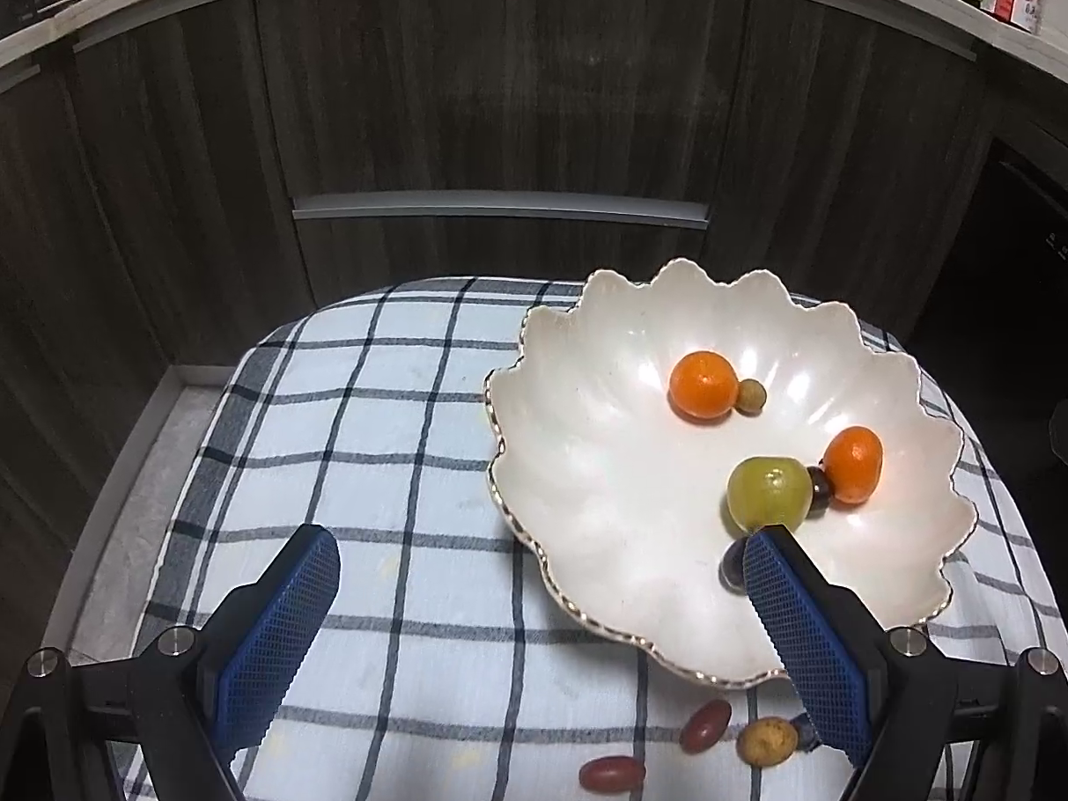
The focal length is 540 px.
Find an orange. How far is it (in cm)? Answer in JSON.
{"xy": [702, 380], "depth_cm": 32.6}
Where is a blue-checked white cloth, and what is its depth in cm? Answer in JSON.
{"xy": [413, 774], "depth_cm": 19.5}
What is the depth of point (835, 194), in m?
0.647
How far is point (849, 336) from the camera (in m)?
0.332
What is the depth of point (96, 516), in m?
0.681
